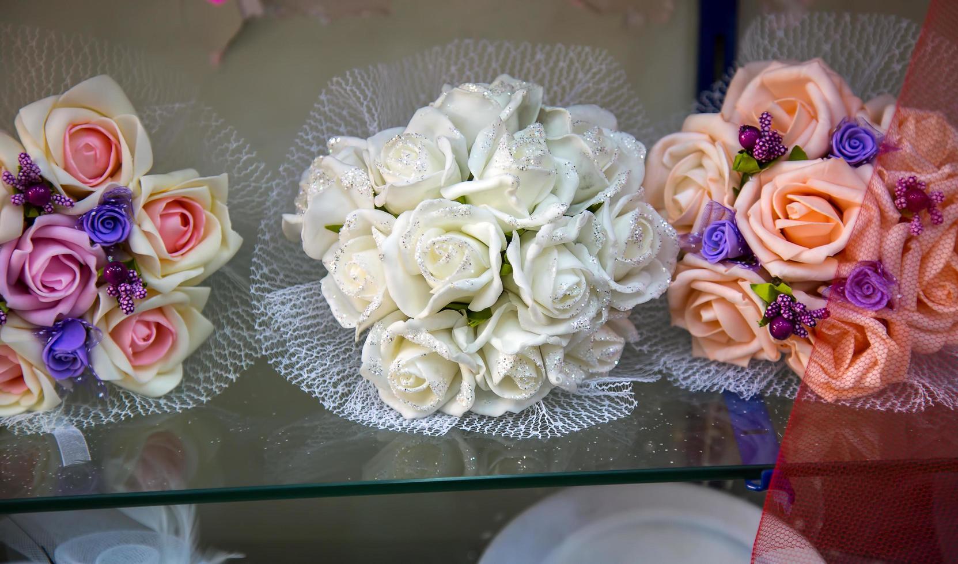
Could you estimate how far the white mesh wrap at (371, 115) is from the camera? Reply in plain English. About 0.773 m from the camera.
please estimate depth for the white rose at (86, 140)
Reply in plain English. 0.708 m or so.
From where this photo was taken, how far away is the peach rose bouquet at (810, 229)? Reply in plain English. Somewhere near 0.698 m.
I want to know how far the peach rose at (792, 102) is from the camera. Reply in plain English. 0.747 m from the camera.
